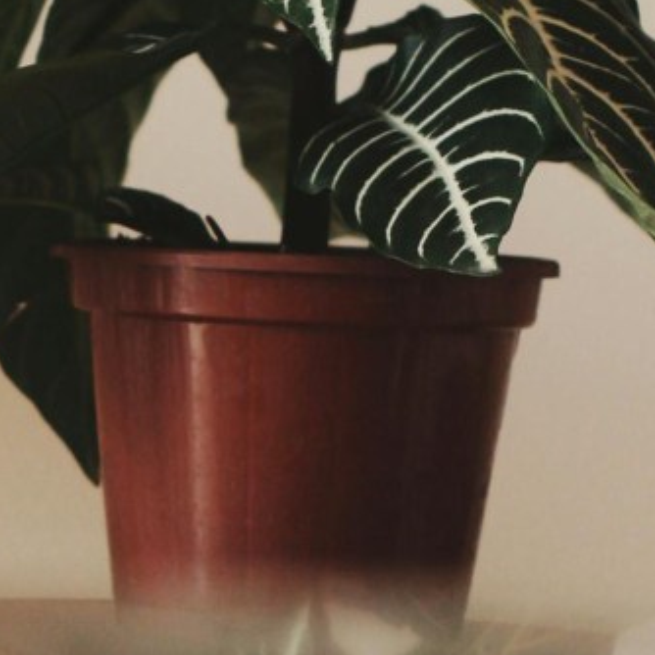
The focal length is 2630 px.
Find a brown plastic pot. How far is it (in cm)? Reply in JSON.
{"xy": [295, 416], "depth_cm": 66.0}
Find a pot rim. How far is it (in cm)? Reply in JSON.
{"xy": [287, 259], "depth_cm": 65.6}
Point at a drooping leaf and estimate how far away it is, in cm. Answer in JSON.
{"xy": [71, 183], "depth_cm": 75.5}
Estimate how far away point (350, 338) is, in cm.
65.6
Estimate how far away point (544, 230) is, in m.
0.977
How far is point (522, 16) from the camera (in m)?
0.626
